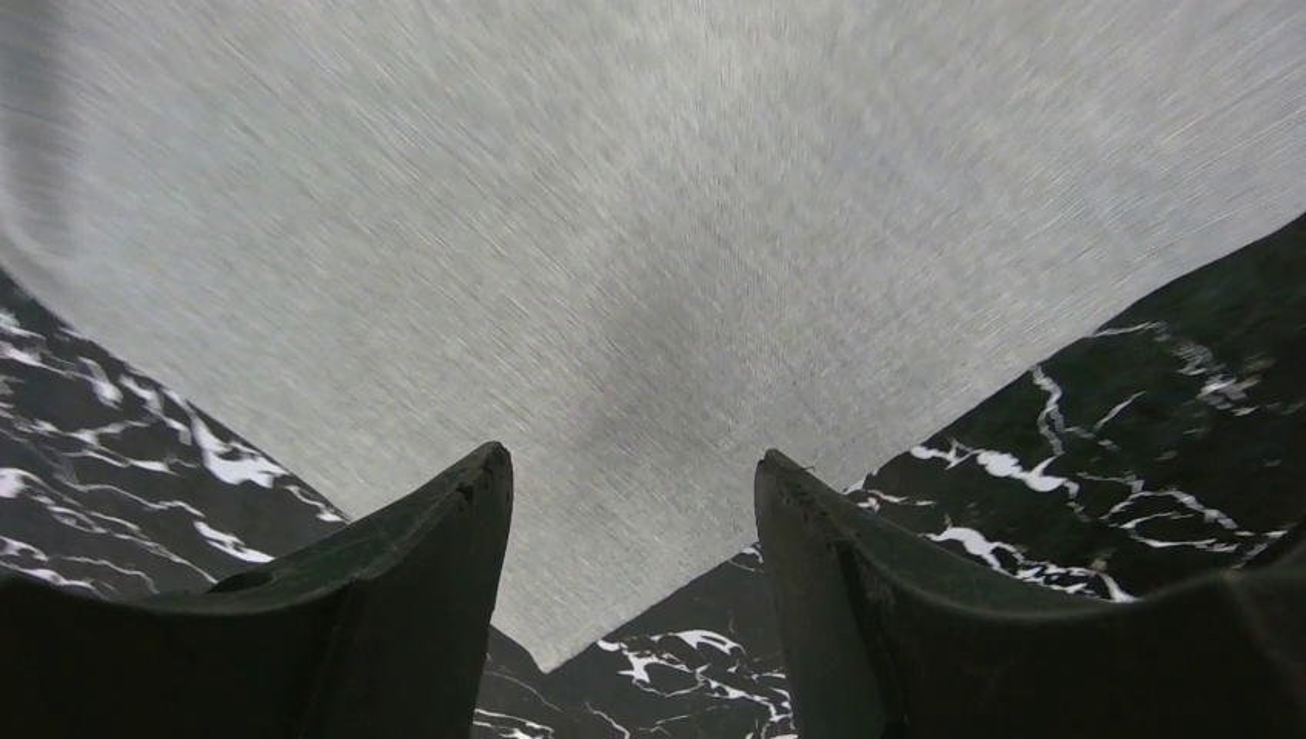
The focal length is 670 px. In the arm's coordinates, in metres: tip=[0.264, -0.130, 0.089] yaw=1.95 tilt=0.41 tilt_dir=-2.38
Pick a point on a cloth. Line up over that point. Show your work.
Cloth: at (646, 239)
Going straight down, the gripper lands at: (673, 314)
Offset right in the image ≈ -0.009 m
Offset up in the image ≈ 0.025 m
Image right, in the arm's axes = (cos(yaw), sin(yaw)) = (cos(1.95), sin(1.95)) = (-0.370, 0.929)
Image up, in the arm's axes = (-sin(yaw), cos(yaw)) = (-0.929, -0.370)
Move = offset right · image right + offset up · image up = -0.009 · (-0.370, 0.929) + 0.025 · (-0.929, -0.370) = (-0.020, -0.018) m
Goal = tip + move = (0.264, -0.130) + (-0.020, -0.018) = (0.244, -0.148) m
Distance to move = √((-0.020)² + (-0.018)²) = 0.027 m
Lined up already (within 0.02 m)? 0.027 ≥ 0.02, so no
